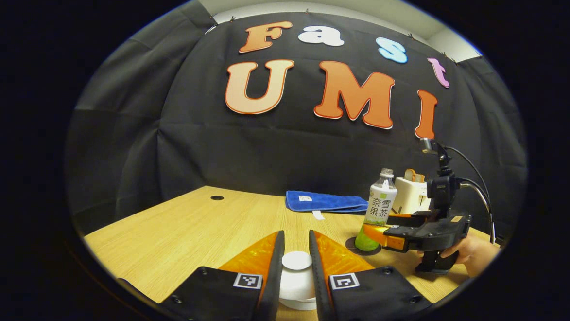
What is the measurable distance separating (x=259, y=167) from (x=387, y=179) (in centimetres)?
53.1

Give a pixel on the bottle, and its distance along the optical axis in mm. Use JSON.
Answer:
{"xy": [380, 210], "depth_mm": 244}

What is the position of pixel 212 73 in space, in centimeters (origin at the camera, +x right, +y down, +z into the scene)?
(-39.4, -52.5, 64.2)

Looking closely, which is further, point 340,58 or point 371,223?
point 340,58

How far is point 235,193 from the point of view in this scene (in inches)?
26.61

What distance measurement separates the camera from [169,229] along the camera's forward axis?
10.84 inches

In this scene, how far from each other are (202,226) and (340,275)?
0.406 metres

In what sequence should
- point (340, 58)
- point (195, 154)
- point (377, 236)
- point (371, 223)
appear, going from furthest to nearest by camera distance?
1. point (195, 154)
2. point (340, 58)
3. point (371, 223)
4. point (377, 236)

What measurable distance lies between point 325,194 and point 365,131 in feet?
1.176

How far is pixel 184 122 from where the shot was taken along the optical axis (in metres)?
0.636

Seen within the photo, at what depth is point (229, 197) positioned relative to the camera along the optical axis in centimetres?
62.3

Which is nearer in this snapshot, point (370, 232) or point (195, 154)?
point (370, 232)

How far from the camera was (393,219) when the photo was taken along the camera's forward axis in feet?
0.814

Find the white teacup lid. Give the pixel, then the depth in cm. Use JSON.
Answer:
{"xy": [297, 260], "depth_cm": 9.1}

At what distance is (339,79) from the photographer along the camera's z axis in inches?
22.33

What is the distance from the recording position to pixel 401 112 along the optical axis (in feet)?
1.805

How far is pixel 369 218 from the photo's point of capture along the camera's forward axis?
261 mm

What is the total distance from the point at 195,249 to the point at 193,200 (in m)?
0.326

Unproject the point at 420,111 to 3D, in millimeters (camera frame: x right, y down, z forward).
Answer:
(669, -293, 520)
